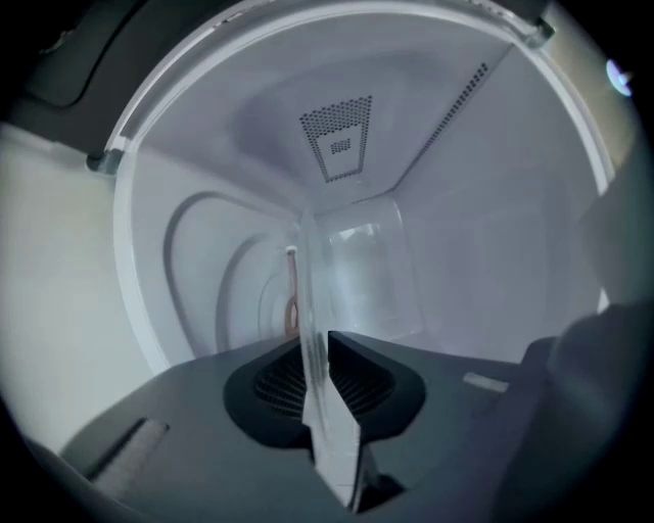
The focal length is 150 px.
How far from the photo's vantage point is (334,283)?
303 millimetres

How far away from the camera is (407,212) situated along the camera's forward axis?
9.24 inches

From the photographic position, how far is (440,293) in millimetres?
189

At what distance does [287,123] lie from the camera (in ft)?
0.286

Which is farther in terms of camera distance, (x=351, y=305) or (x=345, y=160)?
(x=351, y=305)

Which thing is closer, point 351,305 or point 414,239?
point 414,239

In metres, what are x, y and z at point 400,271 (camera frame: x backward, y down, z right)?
(-0.270, 0.020, 0.144)

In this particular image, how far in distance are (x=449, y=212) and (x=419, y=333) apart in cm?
23.8

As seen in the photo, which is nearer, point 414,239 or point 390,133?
point 390,133

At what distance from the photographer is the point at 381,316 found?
28.6 cm

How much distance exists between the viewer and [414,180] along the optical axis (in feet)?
0.593

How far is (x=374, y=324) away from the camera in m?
0.290

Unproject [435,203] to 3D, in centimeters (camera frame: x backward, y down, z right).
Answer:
(-15.5, -6.8, 13.6)

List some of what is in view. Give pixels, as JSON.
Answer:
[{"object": "clear glass turntable plate", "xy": [358, 275]}]

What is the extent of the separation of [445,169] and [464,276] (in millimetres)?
117

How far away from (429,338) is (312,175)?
0.323m

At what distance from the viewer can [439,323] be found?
197 millimetres

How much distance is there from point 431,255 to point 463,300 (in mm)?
77
